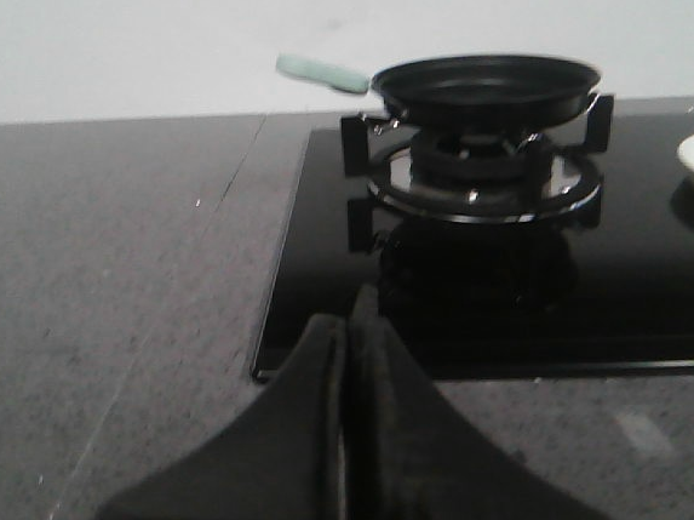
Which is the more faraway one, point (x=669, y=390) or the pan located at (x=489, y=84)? the pan located at (x=489, y=84)
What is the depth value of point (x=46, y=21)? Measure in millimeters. 675 mm
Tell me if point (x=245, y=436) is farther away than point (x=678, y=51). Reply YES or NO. NO
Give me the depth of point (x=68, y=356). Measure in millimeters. 302 mm
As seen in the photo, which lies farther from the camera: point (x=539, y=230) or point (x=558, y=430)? point (x=539, y=230)
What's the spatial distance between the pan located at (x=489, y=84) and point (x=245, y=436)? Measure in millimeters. 480 mm
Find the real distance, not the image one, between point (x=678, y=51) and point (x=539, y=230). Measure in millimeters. 461 mm
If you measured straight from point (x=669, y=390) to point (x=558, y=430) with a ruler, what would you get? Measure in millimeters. 57 mm
